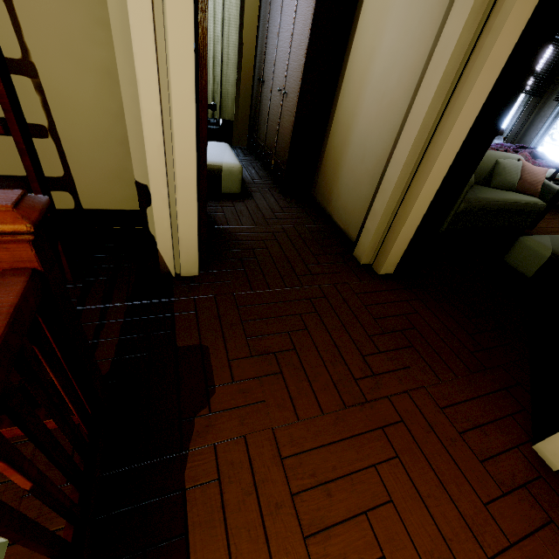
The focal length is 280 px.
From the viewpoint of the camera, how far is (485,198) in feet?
11.4

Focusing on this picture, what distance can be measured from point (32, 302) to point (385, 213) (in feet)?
7.74

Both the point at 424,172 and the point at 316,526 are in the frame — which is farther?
the point at 424,172

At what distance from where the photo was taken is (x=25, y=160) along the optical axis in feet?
4.90

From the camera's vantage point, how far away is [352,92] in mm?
2846

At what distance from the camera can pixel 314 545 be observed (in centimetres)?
108

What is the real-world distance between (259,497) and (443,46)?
2.68 m

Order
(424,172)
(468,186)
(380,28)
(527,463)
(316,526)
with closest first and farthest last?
(316,526) → (527,463) → (424,172) → (380,28) → (468,186)

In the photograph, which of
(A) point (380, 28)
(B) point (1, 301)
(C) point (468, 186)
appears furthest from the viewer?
(C) point (468, 186)

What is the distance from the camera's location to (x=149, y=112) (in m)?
1.43

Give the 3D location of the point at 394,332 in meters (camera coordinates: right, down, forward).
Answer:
(0.85, 0.39, 2.06)

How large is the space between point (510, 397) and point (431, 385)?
1.74 ft

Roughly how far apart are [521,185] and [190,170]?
14.9 ft

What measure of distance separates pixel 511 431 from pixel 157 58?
273 centimetres

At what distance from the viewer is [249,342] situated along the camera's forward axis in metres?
1.77

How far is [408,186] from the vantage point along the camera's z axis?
226 centimetres

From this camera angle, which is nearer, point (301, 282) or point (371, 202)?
point (301, 282)

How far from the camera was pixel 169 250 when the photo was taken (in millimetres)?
1965

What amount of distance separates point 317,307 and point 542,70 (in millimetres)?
8250

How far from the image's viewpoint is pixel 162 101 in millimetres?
1451

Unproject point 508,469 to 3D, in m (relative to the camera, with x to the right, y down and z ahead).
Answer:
(1.17, 0.97, 1.43)

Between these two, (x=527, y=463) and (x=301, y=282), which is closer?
(x=527, y=463)

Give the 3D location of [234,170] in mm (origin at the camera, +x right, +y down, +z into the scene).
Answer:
(-512, -1238, 3182)
